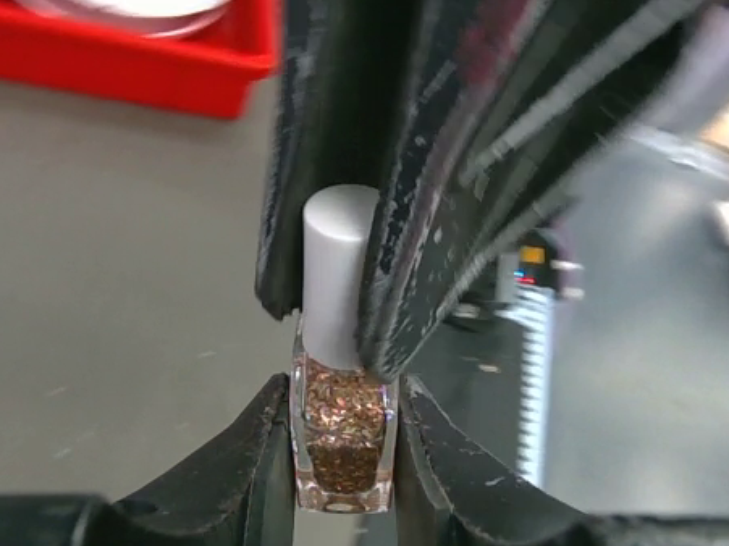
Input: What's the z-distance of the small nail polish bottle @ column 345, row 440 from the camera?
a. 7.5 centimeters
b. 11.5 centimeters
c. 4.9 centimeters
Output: b.
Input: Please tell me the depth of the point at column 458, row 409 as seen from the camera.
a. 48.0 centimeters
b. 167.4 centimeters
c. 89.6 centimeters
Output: a.
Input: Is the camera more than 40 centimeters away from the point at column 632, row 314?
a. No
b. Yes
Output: b.
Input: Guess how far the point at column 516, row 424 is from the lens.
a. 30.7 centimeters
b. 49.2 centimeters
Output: b.
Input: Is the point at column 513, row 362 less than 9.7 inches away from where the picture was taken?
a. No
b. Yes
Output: a.
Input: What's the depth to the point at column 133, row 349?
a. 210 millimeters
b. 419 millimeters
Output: b.
